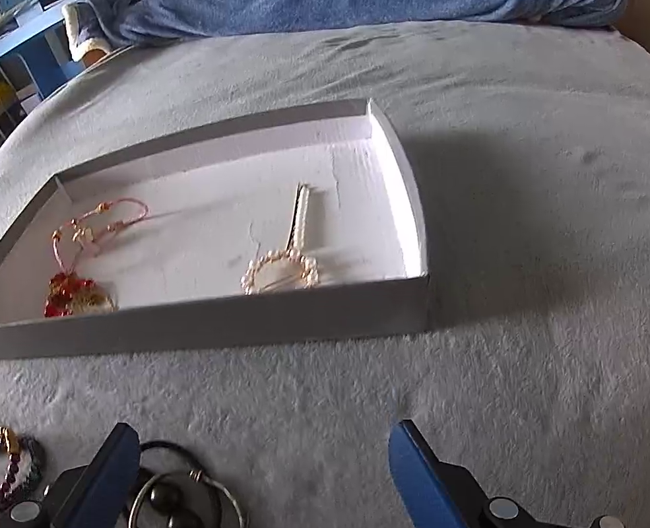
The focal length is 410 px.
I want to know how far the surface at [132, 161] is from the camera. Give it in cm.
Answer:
31.3
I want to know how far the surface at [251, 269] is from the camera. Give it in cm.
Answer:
21.1
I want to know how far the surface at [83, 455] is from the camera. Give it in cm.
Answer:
14.9
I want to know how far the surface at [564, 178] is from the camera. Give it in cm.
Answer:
25.5
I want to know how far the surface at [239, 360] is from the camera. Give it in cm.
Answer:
18.0
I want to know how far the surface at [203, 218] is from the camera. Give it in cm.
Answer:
26.6
